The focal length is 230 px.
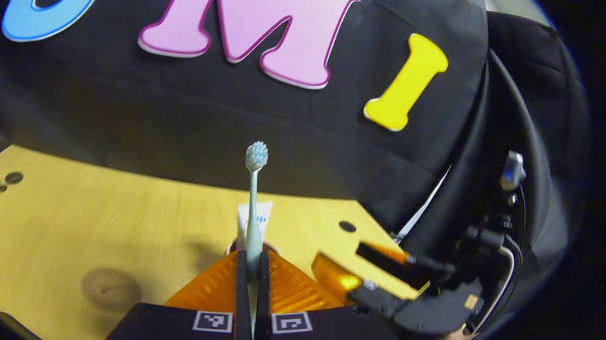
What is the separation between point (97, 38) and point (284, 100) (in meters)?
0.382

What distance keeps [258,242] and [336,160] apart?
458 millimetres

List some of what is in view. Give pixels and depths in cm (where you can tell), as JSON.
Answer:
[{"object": "pale green toothbrush", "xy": [254, 192]}, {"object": "yellow wooden desktop", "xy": [88, 220], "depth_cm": 25.0}, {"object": "cup", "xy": [271, 247]}, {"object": "round wooden coaster", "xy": [110, 287], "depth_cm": 18.2}]

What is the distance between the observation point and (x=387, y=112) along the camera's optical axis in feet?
1.754

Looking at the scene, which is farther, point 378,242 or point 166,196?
point 378,242

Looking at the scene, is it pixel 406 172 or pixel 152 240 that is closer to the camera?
pixel 152 240

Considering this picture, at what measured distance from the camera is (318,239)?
1.660 ft

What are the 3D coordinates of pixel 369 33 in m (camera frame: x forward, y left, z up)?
(0.390, -0.163, 0.326)

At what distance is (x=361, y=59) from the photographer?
0.423 metres

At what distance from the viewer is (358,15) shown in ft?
1.170

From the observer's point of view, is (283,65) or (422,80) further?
(422,80)

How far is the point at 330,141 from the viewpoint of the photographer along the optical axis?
527 millimetres

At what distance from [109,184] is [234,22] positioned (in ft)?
1.492

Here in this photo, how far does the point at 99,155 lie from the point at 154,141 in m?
0.146

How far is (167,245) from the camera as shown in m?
0.312

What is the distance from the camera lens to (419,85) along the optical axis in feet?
1.696

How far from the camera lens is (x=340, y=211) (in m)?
0.665

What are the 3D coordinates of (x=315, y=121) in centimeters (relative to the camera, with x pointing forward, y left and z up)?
(47.8, -3.0, 11.8)
